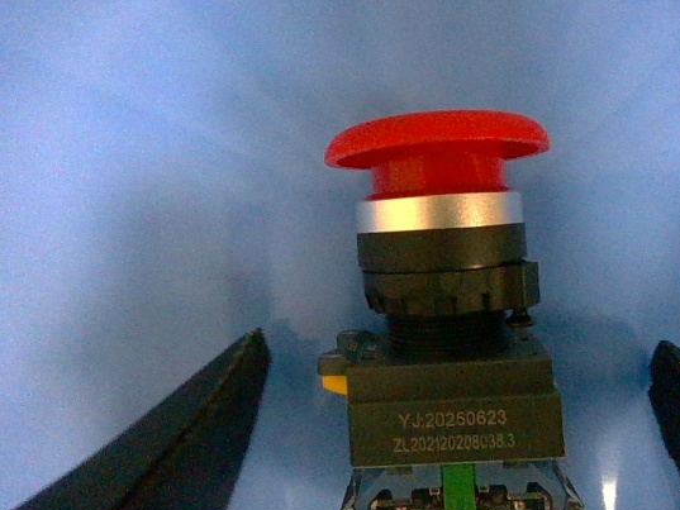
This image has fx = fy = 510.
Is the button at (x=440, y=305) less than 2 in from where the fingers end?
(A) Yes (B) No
A
